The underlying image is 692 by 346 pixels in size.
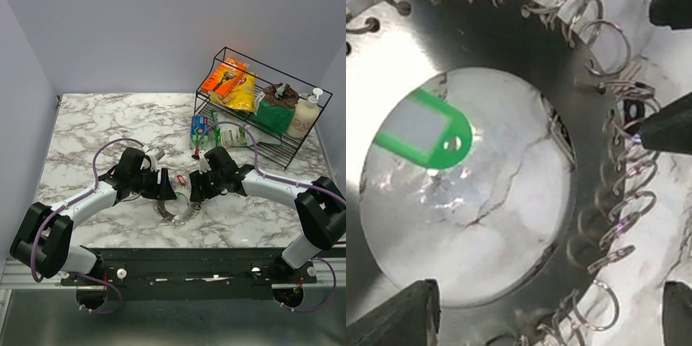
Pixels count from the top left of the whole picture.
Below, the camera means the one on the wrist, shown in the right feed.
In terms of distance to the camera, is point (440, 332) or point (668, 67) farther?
point (668, 67)

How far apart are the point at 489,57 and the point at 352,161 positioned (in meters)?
0.060

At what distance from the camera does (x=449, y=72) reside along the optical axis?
208 mm

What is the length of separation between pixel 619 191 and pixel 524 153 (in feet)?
0.162

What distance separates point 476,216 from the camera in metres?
0.218

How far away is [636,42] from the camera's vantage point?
250 millimetres

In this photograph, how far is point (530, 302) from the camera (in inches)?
9.11

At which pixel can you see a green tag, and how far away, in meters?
[424, 131], 0.203 meters

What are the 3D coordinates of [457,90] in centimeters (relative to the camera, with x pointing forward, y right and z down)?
(21.0, -2.1, -2.9)

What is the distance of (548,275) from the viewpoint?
23.5 centimetres

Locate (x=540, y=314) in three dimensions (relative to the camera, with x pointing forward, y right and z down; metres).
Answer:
(0.234, 0.009, 0.057)

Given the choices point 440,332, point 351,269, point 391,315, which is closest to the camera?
point 391,315

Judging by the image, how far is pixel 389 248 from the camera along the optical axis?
0.663 ft

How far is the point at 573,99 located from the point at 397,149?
0.072 m

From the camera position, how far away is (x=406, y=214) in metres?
0.204

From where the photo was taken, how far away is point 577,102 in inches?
9.10

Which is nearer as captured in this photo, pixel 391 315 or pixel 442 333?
pixel 391 315
